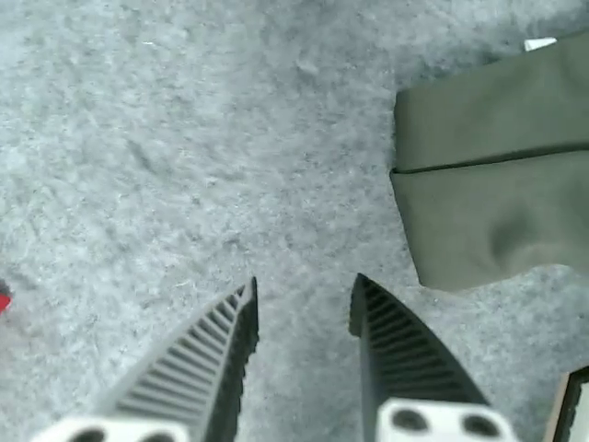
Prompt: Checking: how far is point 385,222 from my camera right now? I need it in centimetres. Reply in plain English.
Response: The estimated depth of point 385,222 from the camera is 23.7 centimetres.

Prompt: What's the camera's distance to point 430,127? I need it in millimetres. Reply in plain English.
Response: In camera coordinates, point 430,127 has a depth of 225 millimetres.

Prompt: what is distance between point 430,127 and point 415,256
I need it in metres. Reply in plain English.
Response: A straight line from point 430,127 to point 415,256 would be 0.073 metres long.

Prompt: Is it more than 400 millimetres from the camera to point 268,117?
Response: no

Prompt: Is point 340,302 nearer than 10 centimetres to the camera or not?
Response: no

